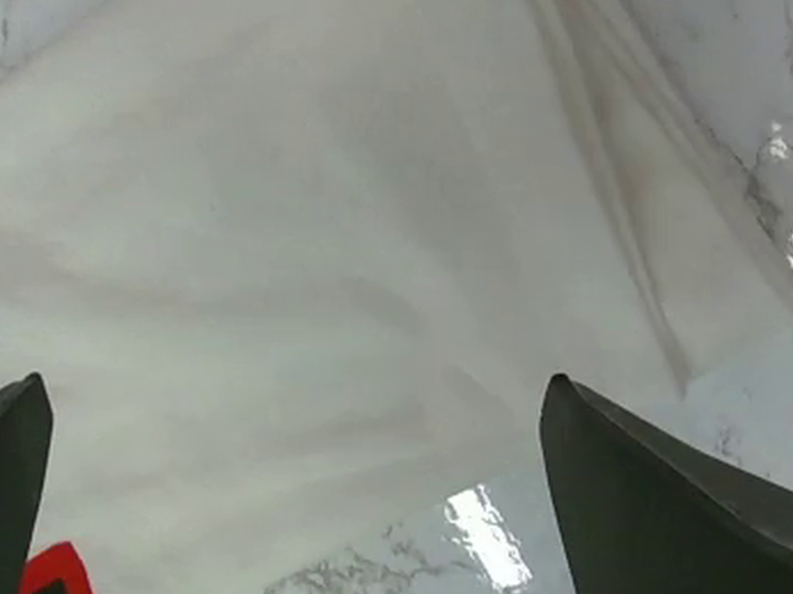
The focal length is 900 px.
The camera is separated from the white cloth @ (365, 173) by 23.9 centimetres.
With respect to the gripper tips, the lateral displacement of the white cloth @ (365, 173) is 1.9 centimetres right.
